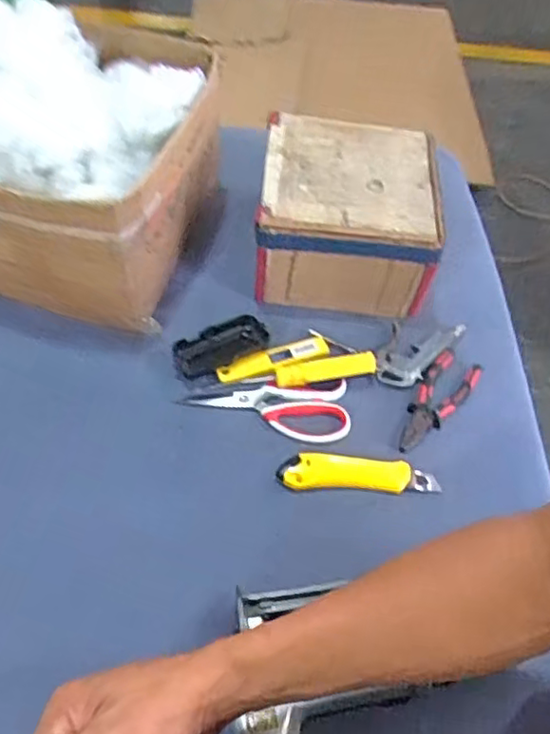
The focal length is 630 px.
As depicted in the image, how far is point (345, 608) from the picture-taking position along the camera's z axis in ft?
1.25

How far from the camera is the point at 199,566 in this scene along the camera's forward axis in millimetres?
620

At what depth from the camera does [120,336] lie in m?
0.73

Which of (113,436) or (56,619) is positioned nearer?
(56,619)

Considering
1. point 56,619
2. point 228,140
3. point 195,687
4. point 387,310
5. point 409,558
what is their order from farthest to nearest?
point 228,140, point 387,310, point 56,619, point 409,558, point 195,687

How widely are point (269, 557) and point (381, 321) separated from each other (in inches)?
12.67

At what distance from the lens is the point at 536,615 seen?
367 millimetres

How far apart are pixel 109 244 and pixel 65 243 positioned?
5.3 centimetres

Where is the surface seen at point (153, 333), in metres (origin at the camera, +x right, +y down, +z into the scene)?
(-0.143, -0.039, 0.734)

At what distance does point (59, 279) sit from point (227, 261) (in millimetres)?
224

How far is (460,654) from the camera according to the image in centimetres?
37.4

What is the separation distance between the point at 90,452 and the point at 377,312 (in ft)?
1.26

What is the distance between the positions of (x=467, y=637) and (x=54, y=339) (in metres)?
0.54

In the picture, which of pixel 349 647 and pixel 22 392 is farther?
pixel 22 392

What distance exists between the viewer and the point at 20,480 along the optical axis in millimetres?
612

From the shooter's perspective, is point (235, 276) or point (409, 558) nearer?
point (409, 558)

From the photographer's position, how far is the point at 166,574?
0.62 metres

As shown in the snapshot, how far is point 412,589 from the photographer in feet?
1.24

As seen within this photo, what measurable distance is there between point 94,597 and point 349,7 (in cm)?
232.7

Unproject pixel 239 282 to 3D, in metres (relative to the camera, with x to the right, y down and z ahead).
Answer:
(-0.046, -0.112, 0.824)

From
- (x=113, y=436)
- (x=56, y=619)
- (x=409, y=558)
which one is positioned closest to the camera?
(x=409, y=558)

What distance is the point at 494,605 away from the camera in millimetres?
369

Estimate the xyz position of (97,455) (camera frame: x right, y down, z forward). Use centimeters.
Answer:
(-18.2, 9.0, 64.1)
